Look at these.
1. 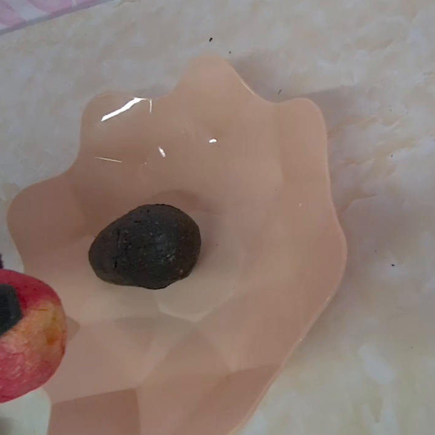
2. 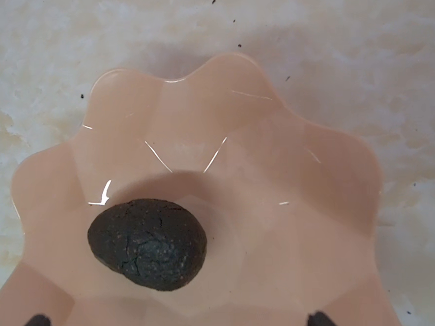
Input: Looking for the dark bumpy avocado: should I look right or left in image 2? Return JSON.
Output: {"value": "left"}
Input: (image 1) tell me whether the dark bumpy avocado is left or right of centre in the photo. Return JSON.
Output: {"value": "left"}
